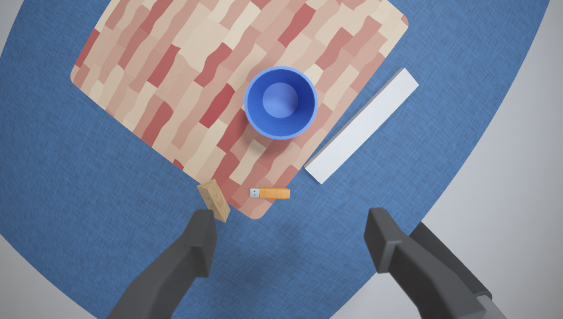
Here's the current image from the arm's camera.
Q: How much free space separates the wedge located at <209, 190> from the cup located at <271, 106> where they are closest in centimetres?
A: 10.3
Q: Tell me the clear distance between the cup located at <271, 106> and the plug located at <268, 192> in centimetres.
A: 8.7
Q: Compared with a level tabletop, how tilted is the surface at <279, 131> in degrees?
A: 82
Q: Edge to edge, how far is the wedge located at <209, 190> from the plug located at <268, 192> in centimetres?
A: 3.4
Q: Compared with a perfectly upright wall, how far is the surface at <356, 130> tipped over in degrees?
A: 90
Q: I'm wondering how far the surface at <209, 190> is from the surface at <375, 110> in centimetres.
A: 22.6
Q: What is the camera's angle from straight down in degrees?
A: 13
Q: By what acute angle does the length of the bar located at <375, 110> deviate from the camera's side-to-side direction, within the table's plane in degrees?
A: 46
